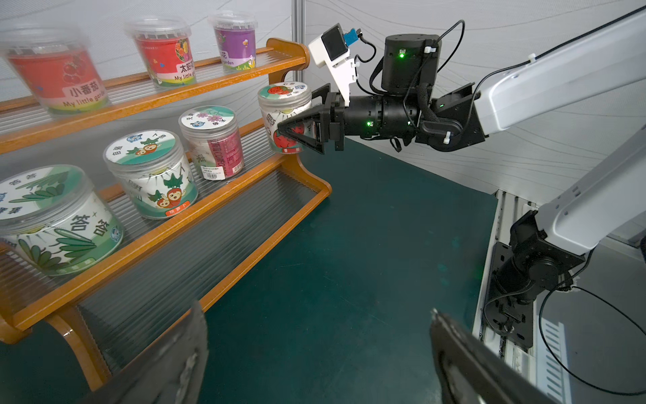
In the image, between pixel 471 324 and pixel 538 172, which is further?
pixel 538 172

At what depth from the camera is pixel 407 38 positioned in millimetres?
276

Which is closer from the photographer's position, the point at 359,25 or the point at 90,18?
the point at 90,18

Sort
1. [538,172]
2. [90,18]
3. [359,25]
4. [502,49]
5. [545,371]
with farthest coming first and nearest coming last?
1. [359,25]
2. [538,172]
3. [502,49]
4. [90,18]
5. [545,371]

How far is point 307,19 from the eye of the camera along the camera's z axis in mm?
735

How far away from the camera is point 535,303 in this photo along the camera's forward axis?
413 millimetres

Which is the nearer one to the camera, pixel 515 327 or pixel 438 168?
pixel 515 327

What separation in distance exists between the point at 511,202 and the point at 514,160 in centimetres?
10.5

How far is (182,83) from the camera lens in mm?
295

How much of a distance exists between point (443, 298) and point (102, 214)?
527 millimetres

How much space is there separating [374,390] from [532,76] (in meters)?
0.41

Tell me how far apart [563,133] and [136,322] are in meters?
0.91

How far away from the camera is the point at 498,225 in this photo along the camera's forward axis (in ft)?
1.79

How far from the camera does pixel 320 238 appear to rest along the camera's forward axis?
0.49 metres

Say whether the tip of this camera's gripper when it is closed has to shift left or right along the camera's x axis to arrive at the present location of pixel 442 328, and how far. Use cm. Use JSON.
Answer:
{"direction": "right", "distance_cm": 4.7}

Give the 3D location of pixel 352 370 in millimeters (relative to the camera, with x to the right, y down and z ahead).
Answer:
(49, 241, 332)

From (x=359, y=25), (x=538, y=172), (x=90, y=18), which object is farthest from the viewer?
(x=359, y=25)

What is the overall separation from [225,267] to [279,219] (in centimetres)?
14.9

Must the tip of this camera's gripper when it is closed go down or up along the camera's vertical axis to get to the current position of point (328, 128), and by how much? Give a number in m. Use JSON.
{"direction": "up", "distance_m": 0.138}

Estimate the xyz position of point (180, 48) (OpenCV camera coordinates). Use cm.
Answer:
(-16.9, -16.6, 27.5)

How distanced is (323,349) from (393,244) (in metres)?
0.25

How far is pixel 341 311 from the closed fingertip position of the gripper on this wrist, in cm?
32.7

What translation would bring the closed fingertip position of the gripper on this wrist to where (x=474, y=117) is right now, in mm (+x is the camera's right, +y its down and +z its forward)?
(188, -138, 178)

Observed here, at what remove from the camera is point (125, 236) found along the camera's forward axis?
29.5 cm

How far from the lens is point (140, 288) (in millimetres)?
393

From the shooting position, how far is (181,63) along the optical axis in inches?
11.18

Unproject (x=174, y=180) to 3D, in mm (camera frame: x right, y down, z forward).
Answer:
(-190, -18, 297)
